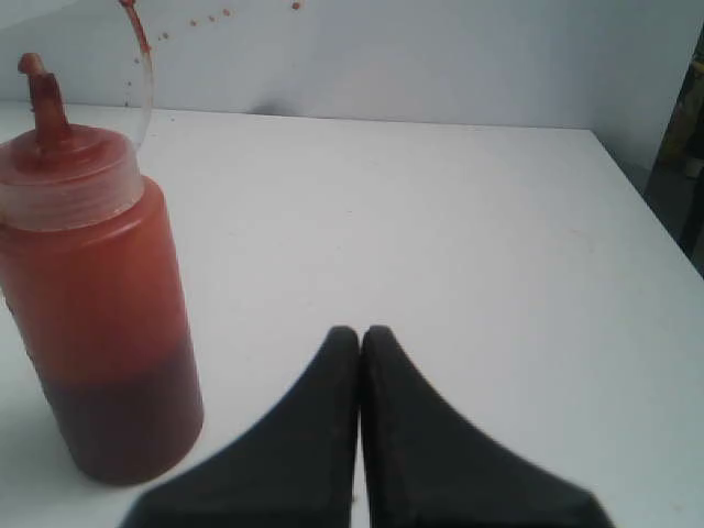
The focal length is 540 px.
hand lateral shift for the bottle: left by 101 mm
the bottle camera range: 212 mm
